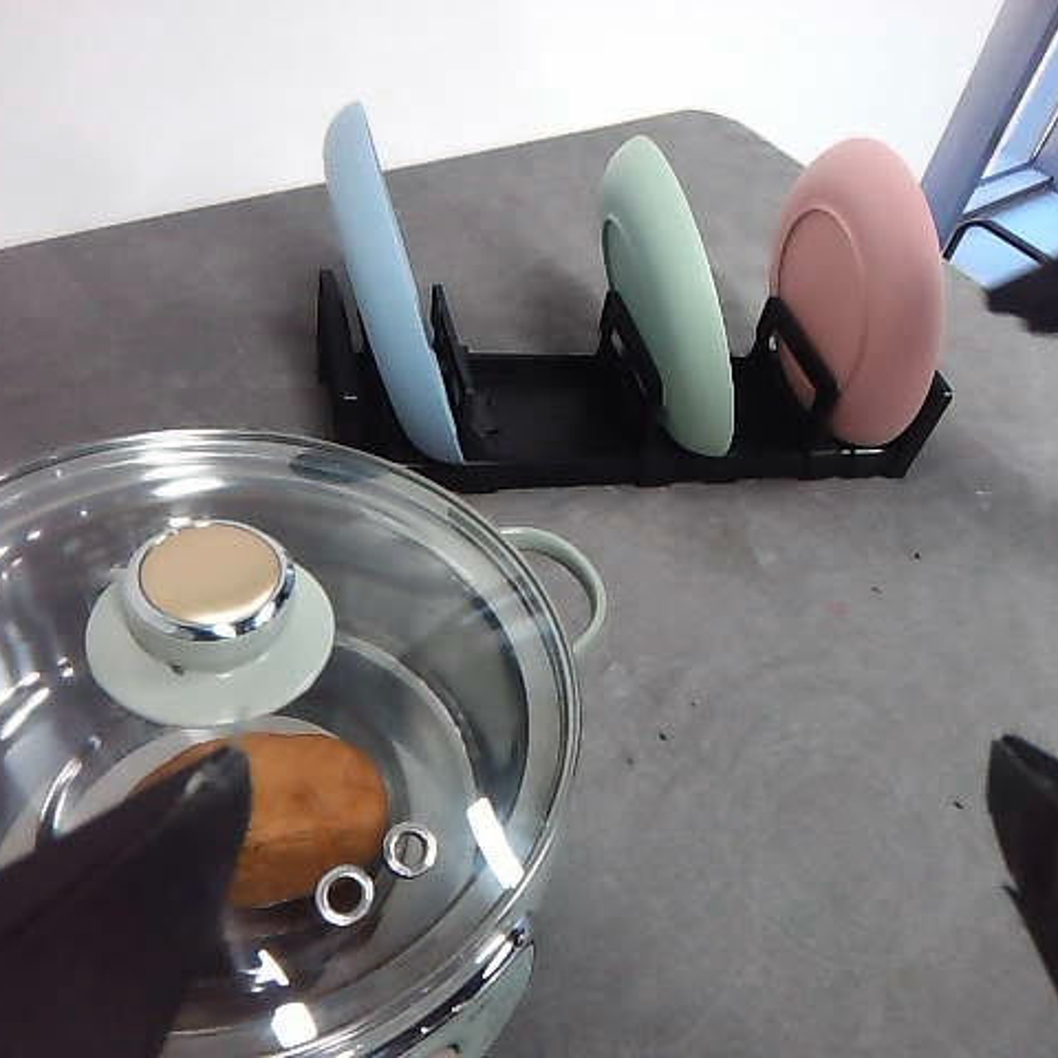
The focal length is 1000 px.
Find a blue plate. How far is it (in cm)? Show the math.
Position in the image: (375, 254)
Endpoints: (335, 120), (434, 457)
Size in pixels = sqrt((434 - 335)^2 + (457 - 120)^2) = 351 px
Real size ≈ 17.5 cm
Depth = focal length * real size / size in pixels = 1000 * 17.5 / 351 = 49.9 cm
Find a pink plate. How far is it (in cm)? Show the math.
Position in the image: (856, 263)
Endpoints: (813, 164), (919, 407)
Size in pixels = sqrt((919 - 813)^2 + (407 - 164)^2) = 265 px
Real size ≈ 17.0 cm
Depth = focal length * real size / size in pixels = 1000 * 17.0 / 265 = 64.2 cm
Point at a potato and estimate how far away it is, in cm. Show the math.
Position in the image: (318, 792)
Endpoints: (306, 893), (318, 735)
Size in pixels = sqrt((318 - 306)^2 + (893 - 735)^2) = 158 px
Real size ≈ 5.5 cm
Depth = focal length * real size / size in pixels = 1000 * 5.5 / 158 = 34.8 cm
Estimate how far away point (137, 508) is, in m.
0.393
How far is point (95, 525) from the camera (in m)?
0.385
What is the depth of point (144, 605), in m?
0.287
